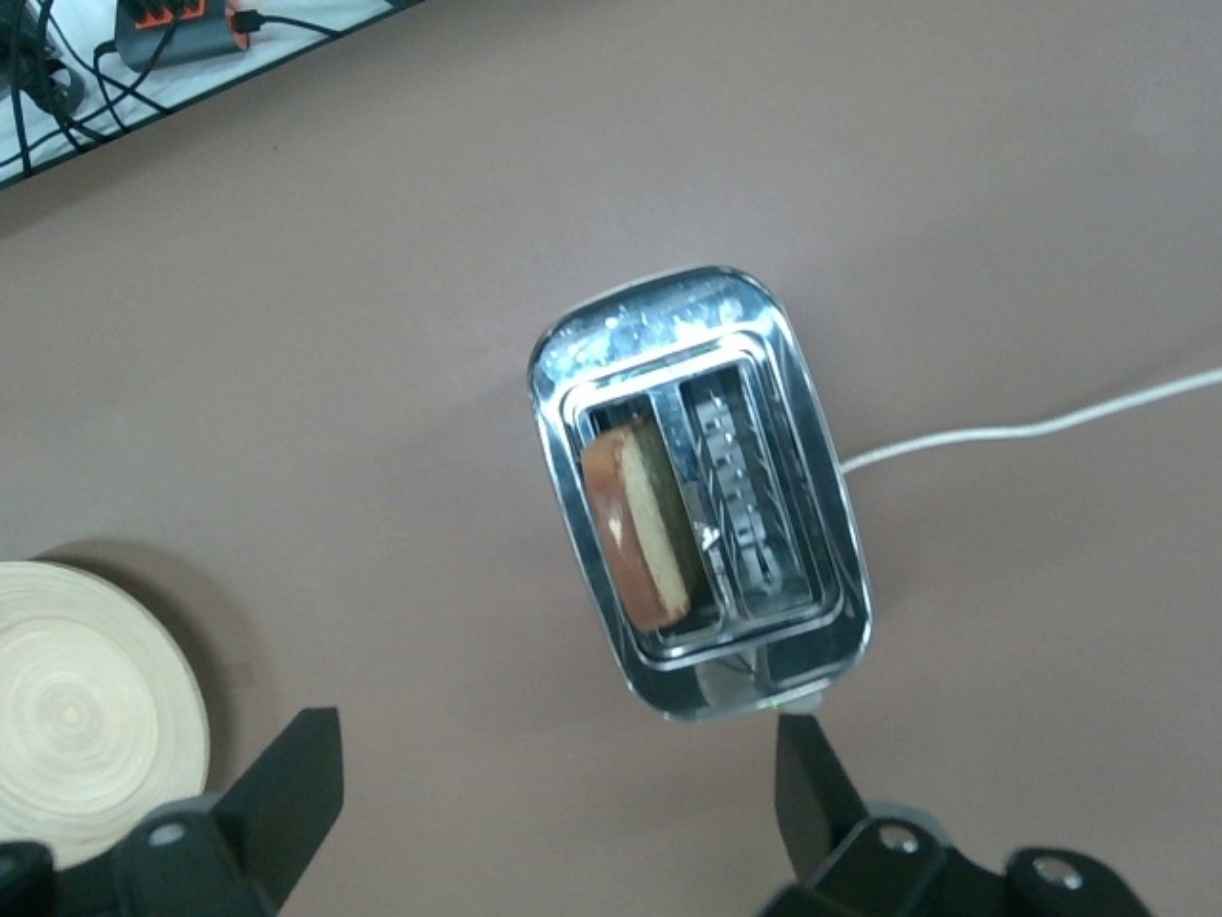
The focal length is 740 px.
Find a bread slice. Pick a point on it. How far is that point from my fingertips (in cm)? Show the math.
Where the fingertips would meet: pixel (567, 730), depth ≈ 16.4 cm
Bread slice: pixel (634, 497), depth ≈ 38.0 cm
Forward = object depth - fingertip depth = 38.0 - 16.4 = 21.6 cm
Right of the fingertips ≈ 2.1 cm
Down from the fingertips ≈ -4.1 cm
Distance = √(forward² + right² + down²) = √(21.6² + 2.1² + (-4.1)²) = 22.1 cm
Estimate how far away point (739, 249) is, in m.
0.570
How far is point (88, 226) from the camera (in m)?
0.620
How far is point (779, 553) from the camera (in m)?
0.415
